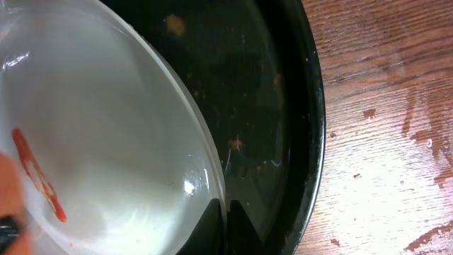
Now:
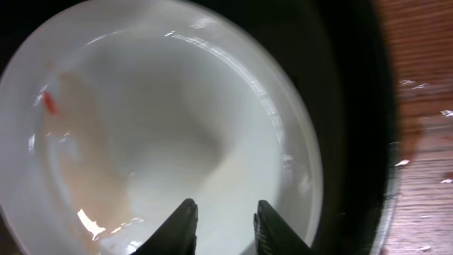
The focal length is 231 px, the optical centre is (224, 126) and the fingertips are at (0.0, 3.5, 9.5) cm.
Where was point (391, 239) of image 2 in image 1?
[333, 173]
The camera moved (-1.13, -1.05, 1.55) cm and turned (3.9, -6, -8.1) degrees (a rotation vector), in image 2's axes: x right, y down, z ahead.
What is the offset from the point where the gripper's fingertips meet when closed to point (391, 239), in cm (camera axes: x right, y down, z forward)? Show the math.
Match in image 1: (333, 173)
Lens distortion: small
Without the rotation = (333, 173) rotated by (-3.9, 6, 8.1) degrees = (357, 211)
Shift in x = 357 − 391 = -34 px
Pixels from centre = 357 − 224 = 133 px
Depth = (focal length × move right − pixels from centre × move ahead) ÷ shift = (231 × (-1.13) − 133 × 1.55) ÷ (-34) = (-261.03 − 206.15) ÷ (-34) = -467.18 ÷ (-34) = 13.7 cm
Right of the camera ≈ 10.1 cm
Down from the camera ≈ 6.8 cm
Offset = (right, down, depth) − fingertips = (10.1, 6.8, 13.7) − (0.0, 3.5, 9.5) = (10.1, 3.3, 4.2) cm
Between the fingers? no
